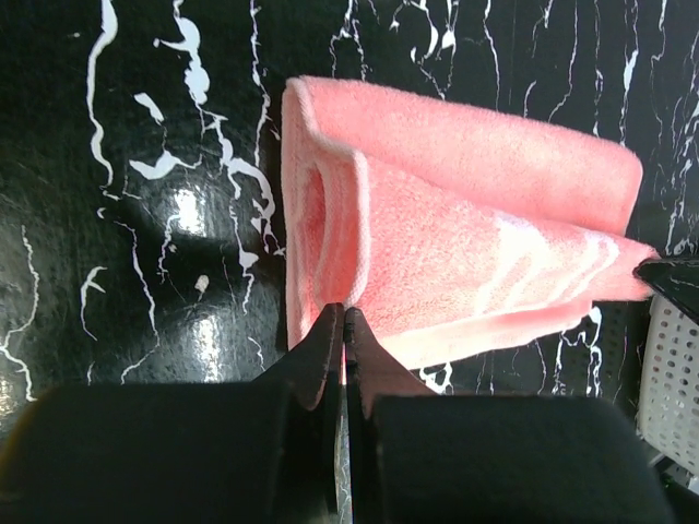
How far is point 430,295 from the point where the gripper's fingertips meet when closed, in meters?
0.039

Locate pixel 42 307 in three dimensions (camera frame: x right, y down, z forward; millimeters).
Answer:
(-106, 14, 145)

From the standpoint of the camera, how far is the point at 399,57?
199 mm

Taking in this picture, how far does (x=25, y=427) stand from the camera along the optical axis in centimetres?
3.3

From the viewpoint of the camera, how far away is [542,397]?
3.4 cm

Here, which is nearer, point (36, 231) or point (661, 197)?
point (36, 231)

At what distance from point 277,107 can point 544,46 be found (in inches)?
6.90

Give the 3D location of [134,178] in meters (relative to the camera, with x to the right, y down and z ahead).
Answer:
(-0.078, -0.031, 0.152)

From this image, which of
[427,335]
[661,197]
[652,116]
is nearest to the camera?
[427,335]

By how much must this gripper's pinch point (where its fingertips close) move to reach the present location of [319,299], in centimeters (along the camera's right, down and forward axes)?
(-1.0, -0.7, 1.2)

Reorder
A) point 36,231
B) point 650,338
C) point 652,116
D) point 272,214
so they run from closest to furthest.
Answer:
1. point 36,231
2. point 272,214
3. point 652,116
4. point 650,338

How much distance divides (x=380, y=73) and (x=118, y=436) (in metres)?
0.195

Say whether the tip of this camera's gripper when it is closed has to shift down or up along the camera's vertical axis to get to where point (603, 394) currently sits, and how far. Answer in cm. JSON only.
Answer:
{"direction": "down", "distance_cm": 9.7}

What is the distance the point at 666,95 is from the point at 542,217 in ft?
0.662

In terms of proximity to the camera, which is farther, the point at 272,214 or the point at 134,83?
the point at 272,214

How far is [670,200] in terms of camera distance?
0.372m

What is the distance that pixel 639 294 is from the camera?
0.276 m

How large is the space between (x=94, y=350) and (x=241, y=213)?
2.97 inches

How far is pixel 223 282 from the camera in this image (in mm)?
177

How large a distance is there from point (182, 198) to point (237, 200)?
0.070ft

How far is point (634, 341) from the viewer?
0.390 meters

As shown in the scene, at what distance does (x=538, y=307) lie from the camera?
0.767 feet

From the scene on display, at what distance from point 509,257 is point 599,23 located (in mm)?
199

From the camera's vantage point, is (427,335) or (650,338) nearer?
(427,335)

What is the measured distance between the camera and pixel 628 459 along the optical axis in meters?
0.031

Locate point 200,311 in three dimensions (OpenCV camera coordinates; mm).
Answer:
(-62, 19, 174)

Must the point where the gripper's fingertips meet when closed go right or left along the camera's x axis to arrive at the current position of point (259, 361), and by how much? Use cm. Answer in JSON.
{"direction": "left", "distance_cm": 4.0}
